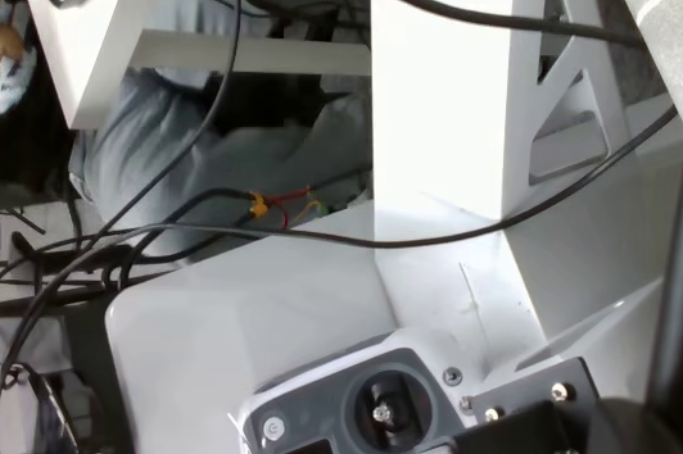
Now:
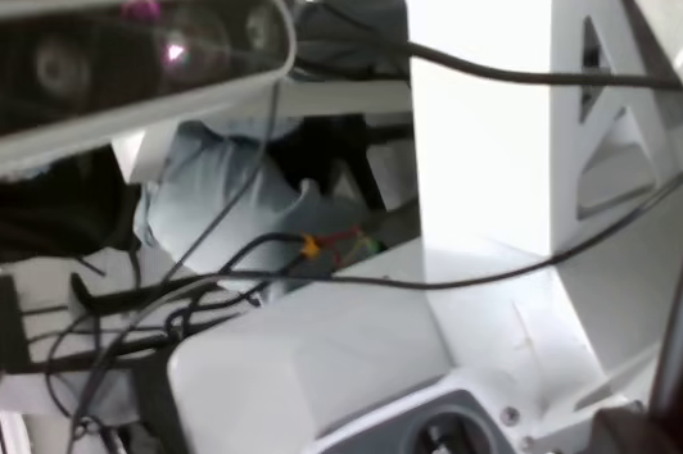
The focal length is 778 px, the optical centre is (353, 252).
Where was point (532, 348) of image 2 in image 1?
[477, 310]
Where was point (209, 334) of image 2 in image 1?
[149, 285]
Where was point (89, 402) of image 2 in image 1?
[19, 349]
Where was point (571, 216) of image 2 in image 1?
[524, 180]
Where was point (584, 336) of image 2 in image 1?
[529, 301]
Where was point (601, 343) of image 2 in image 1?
[545, 307]
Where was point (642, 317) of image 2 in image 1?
[586, 284]
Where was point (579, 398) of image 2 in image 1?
[521, 360]
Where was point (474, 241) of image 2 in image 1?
[425, 201]
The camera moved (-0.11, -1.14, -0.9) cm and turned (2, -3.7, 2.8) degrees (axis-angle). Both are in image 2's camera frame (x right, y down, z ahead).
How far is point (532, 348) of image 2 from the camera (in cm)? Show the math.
Match in image 1: (477, 310)
Lens distortion: small
Corrected for the turn = (477, 310) rotated by (-2, 3.7, -2.8) degrees = (533, 331)
Shift in y = 331 - 348 = -17 px
Pixels from centre = 331 - 252 = 79 px
Depth = (focal length · move down - pixels from centre · move ahead) / shift = (778 · (-1.14) - 79 · (-0.9)) / (-17) = (-886.92 - (-71.1)) / (-17) = -815.82 / (-17) = 48.0 cm
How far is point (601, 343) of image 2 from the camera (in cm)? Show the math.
Match in image 1: (545, 307)
Lens distortion: small
Corrected for the turn = (545, 307) rotated by (-2, 3.7, -2.8) degrees = (603, 325)
Shift in y = 325 - 343 = -18 px
Pixels from centre = 325 - 252 = 73 px
Depth = (focal length · move down - pixels from centre · move ahead) / shift = (778 · (-1.14) - 73 · (-0.9)) / (-18) = (-886.92 - (-65.7)) / (-18) = -821.22 / (-18) = 45.6 cm
